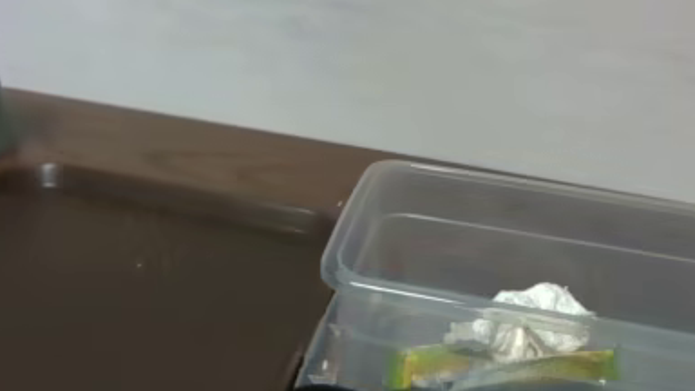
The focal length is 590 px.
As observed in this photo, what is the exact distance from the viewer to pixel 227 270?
41.3 centimetres

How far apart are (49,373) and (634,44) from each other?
0.502 metres

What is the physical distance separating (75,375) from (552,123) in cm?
44.1

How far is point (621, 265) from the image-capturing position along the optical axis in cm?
33.2

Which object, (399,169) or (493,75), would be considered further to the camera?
(493,75)

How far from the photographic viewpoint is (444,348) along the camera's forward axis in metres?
0.287

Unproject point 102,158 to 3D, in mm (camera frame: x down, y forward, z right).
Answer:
(-32, 556, -219)

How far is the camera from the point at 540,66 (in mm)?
530

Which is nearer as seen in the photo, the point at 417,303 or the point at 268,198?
the point at 417,303

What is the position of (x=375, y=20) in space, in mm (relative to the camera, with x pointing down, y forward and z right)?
(-161, 557, 28)

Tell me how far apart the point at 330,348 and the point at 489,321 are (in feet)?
0.313

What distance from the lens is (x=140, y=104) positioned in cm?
66.3

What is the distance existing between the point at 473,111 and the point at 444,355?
1.079 ft

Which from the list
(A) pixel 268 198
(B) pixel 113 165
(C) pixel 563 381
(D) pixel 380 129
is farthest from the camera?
(D) pixel 380 129

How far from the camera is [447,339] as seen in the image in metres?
0.283

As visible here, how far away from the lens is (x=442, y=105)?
1.876ft

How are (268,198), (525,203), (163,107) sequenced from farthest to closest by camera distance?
(163,107), (268,198), (525,203)

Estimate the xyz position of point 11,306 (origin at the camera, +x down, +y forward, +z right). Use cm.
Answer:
(6.8, 37.1, -20.2)

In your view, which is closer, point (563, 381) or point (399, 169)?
point (563, 381)

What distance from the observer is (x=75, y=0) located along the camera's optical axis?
2.084ft

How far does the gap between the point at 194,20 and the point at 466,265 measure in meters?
0.400

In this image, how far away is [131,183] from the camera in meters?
0.489

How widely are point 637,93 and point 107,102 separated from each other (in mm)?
545
